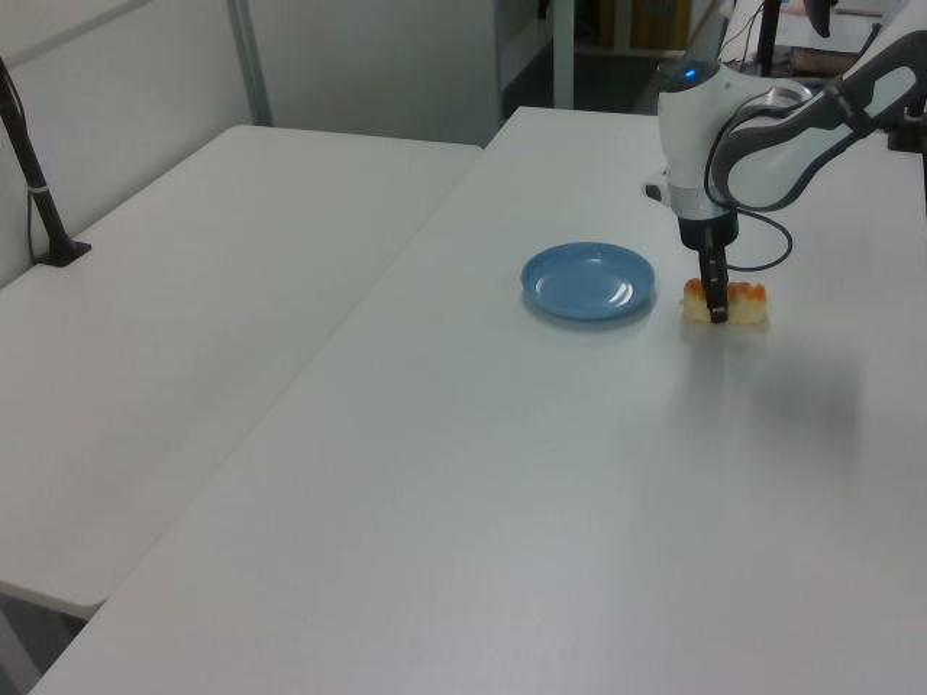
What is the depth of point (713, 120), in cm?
102.9
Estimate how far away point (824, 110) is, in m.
0.90
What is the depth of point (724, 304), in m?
1.17
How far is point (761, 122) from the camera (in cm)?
96.3
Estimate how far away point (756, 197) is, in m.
0.97
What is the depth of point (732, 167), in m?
0.96
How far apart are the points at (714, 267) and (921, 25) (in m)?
0.39
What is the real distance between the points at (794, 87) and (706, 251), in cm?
22.9
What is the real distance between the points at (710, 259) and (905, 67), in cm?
35.5
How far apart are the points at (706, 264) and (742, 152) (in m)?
0.23
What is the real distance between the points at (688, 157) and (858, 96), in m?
0.22
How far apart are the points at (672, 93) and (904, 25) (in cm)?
25.1
